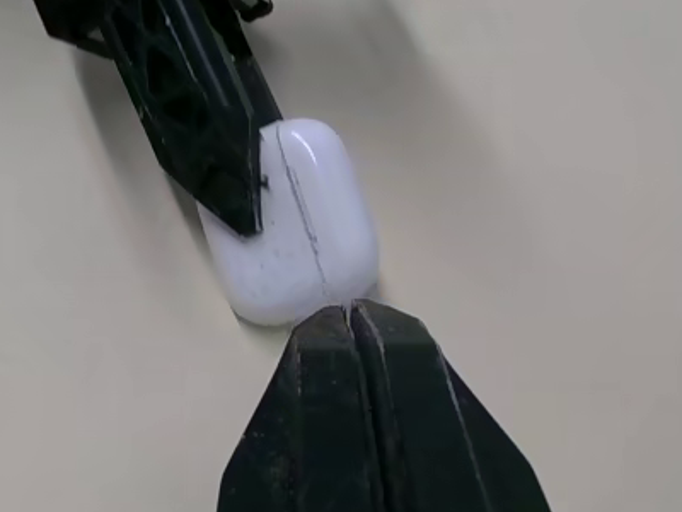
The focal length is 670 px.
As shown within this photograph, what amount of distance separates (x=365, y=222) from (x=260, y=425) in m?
0.125

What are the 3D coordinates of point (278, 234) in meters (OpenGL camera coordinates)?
(-0.017, 0.006, -0.182)

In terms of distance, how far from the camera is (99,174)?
205 mm

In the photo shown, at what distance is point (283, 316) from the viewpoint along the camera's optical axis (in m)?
0.184

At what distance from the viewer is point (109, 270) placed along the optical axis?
19.0 cm

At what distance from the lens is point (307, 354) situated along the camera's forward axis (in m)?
0.076

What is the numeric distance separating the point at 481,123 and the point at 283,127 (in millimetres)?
92

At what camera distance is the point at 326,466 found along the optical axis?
0.063 metres

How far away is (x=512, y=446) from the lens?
0.226 feet

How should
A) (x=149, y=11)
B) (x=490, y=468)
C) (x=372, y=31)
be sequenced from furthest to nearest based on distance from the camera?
1. (x=372, y=31)
2. (x=149, y=11)
3. (x=490, y=468)

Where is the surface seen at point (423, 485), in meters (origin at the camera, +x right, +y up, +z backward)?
(0.008, -0.021, -0.062)

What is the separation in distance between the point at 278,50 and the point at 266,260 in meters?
0.099

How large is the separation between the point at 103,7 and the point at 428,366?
14.4 centimetres

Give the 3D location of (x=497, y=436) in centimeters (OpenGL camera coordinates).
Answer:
(1.6, -1.9, -6.9)

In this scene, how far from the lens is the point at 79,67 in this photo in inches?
8.72

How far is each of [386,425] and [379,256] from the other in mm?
142

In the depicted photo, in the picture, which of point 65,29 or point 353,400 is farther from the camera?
point 65,29

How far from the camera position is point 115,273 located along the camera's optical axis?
0.190 metres

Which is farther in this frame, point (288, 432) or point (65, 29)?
point (65, 29)

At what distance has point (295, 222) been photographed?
0.182 metres

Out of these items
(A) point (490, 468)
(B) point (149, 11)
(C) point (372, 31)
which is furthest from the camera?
(C) point (372, 31)

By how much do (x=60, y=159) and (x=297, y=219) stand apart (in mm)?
83
